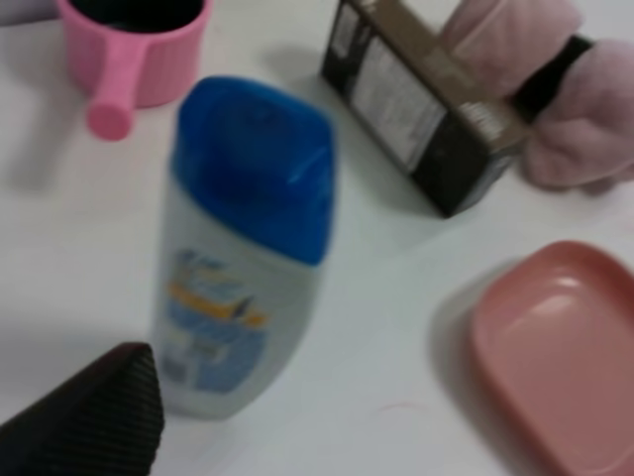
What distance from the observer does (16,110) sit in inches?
12.67

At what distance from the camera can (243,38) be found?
409mm

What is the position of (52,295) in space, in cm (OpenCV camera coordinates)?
(-12.3, 2.4, 27.5)

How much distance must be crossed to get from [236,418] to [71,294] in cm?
9.5

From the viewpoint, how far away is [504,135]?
33.6 centimetres

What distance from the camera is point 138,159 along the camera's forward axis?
0.330 meters

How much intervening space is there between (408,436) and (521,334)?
9.8 centimetres

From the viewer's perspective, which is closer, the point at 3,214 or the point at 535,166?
the point at 3,214

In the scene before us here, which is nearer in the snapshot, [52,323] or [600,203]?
[52,323]

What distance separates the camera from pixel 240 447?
261mm

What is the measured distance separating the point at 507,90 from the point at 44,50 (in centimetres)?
29.1

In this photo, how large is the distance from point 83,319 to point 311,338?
10.6cm

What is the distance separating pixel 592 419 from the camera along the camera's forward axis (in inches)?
12.88

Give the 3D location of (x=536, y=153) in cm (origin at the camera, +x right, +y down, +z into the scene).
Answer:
(14.7, -6.1, 41.3)

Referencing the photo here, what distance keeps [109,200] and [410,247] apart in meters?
0.168

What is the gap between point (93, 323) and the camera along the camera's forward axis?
275mm

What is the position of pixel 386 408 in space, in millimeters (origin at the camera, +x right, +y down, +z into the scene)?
(32, 80, 293)

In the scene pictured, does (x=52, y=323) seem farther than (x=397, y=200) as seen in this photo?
No

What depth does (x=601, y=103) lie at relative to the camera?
0.372 meters

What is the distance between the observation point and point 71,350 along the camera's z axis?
10.43 inches

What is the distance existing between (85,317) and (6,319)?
0.104 ft
